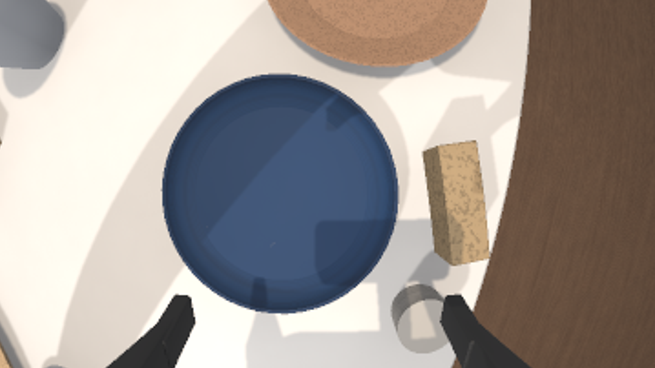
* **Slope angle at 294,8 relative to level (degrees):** 34
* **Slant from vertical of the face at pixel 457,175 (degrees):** 90
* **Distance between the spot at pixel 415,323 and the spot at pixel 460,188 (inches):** 3.1
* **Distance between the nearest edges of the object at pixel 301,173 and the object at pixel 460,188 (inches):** 0.8
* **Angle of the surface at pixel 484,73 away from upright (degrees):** 90
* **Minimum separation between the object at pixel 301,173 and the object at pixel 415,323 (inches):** 1.1
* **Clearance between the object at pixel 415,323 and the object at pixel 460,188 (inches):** 0.9
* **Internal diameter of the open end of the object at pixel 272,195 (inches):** 5.4
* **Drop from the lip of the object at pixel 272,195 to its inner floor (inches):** 0.6
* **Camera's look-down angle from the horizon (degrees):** 87
